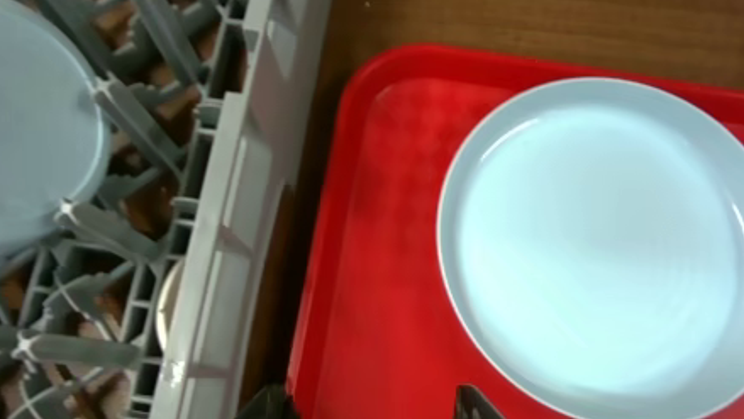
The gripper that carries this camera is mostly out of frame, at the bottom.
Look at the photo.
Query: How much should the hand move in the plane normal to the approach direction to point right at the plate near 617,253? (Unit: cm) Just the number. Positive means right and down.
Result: [13.2, 7.5]
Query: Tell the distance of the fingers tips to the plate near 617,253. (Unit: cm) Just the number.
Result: 24.3
